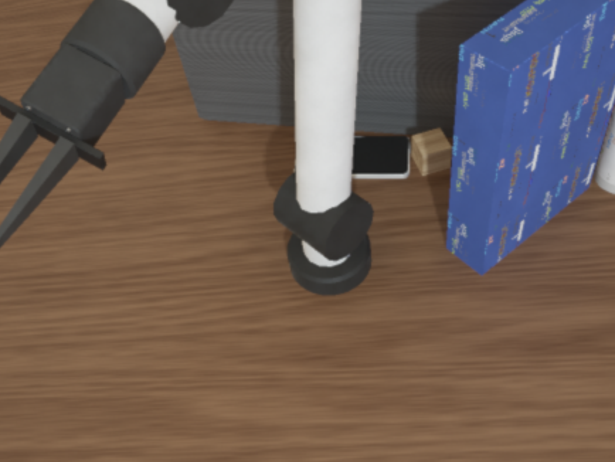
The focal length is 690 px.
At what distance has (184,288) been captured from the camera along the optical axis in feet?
2.841

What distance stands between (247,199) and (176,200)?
0.335 ft

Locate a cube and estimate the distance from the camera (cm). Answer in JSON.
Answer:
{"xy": [431, 152], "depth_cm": 90.5}

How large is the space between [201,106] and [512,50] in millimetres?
545

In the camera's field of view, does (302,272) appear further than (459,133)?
Yes

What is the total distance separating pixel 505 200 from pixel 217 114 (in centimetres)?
47.6

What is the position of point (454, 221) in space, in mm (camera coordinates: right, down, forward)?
(168, -11, 806)

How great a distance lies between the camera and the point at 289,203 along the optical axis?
767 mm

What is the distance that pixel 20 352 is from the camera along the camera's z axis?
0.835 meters

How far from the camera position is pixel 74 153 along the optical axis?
50.8 cm

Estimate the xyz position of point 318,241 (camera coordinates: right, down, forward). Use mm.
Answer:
(11, 11, 751)

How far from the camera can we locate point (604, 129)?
805 millimetres

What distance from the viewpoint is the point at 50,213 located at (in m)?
0.971

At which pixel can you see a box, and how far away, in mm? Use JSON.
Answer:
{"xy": [539, 105], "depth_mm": 659}

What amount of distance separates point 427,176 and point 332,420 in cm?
35.9

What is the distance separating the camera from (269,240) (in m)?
0.897

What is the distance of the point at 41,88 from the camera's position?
493 millimetres
